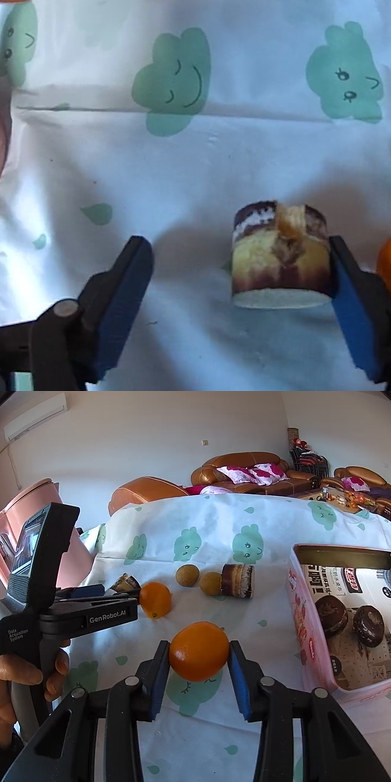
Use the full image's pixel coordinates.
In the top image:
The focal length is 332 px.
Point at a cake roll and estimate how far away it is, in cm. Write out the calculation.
Position in the image: (280, 255)
Endpoints: (231, 254), (329, 254)
Size in pixels = 329 - 231 = 98 px
True size ~ 3.0 cm
Distance = focal length * true size / size in pixels = 332 * 3.0 / 98 = 10.2 cm
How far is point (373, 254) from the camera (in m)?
0.120
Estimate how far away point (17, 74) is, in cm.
17.7
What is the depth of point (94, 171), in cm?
14.2
